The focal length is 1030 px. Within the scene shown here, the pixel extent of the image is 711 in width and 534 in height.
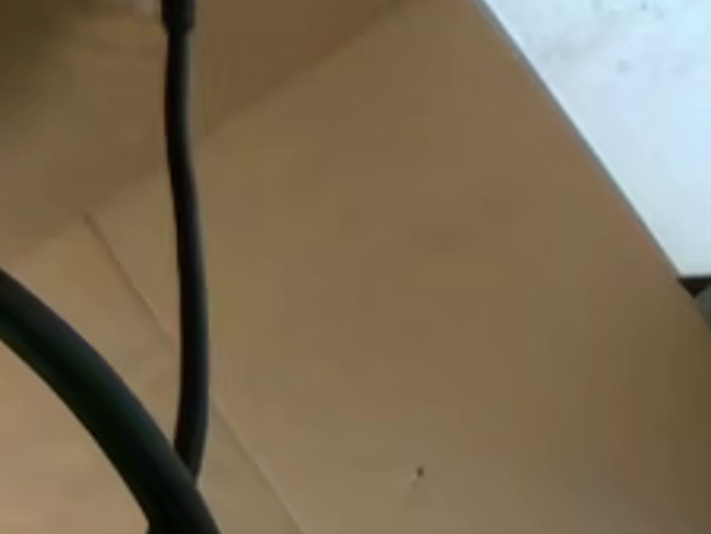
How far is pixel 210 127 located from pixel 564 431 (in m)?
0.419

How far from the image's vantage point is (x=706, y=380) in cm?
97.6

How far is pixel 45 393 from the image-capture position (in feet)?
2.977

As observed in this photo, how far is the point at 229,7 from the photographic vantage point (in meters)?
0.578

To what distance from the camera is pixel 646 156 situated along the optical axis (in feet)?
2.927

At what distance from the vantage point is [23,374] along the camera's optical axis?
906 mm

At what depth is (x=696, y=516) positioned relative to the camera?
969 mm

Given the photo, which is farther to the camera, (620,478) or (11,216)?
(620,478)

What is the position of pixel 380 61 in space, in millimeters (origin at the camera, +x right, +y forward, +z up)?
(20, 944, 187)

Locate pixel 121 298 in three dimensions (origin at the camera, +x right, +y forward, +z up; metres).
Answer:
(-0.214, 0.915, -0.029)

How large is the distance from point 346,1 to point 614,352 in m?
0.410

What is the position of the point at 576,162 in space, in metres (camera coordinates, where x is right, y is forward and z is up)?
(0.197, 0.968, 0.095)

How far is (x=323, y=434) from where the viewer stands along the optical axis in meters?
0.935

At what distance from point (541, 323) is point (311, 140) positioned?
266 mm

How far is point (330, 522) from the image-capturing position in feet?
3.064

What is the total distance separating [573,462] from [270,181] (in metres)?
0.372

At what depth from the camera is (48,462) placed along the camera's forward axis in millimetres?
906

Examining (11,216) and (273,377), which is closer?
(11,216)

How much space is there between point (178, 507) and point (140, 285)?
85.0 cm

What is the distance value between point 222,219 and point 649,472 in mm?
446
